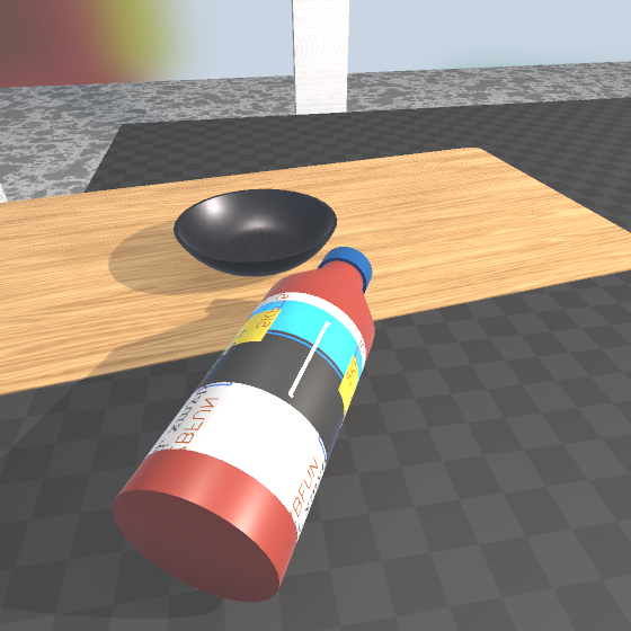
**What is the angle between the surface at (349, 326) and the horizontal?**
49°

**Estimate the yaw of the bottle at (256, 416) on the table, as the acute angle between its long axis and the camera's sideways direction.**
71°

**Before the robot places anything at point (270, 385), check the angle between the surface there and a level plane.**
16°

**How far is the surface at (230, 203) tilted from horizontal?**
59°

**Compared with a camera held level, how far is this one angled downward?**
37°

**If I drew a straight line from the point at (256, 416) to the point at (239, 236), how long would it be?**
9.2 inches

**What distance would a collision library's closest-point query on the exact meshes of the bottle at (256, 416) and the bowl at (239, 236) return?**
0.8 inches

